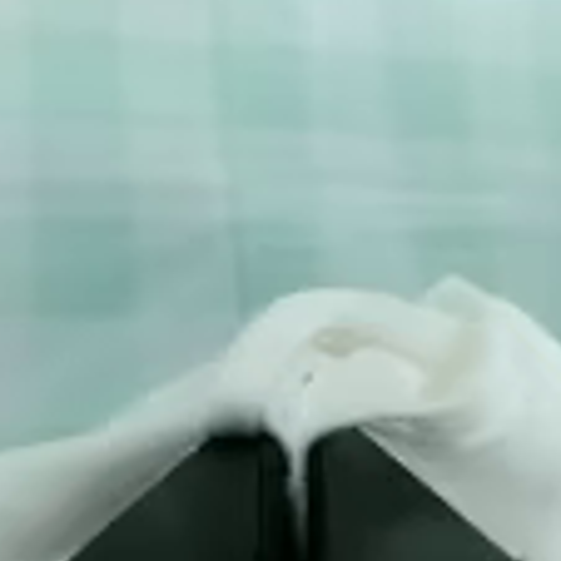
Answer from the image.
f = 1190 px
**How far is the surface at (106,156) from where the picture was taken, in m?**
0.464 m

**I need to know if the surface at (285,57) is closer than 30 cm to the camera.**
no

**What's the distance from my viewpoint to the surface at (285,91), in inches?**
19.8 in

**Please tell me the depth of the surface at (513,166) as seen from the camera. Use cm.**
53.3 cm

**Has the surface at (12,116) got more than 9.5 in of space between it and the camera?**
yes

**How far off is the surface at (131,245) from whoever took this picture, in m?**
0.455 m

